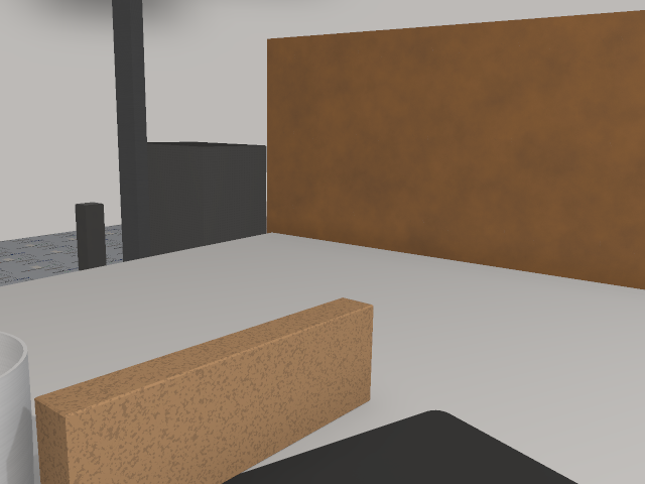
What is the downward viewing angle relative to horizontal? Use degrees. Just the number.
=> 11
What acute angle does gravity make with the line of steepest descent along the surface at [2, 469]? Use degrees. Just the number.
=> 2
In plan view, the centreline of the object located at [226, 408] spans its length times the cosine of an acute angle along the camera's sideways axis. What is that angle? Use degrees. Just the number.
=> 50
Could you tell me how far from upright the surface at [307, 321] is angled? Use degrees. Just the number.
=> 90
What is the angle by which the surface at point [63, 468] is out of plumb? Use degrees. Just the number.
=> 0
